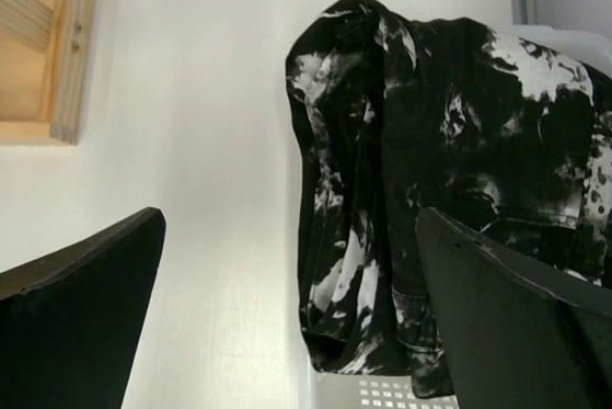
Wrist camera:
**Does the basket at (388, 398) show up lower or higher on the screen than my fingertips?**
The basket at (388, 398) is lower in the 2D image.

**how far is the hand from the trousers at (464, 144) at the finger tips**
The trousers at (464, 144) sits 22 cm from the gripper's fingertips.

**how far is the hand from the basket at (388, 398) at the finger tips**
The basket at (388, 398) sits 29 cm from the gripper's fingertips.

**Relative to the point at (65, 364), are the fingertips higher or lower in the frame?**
The fingertips are higher in the frame.

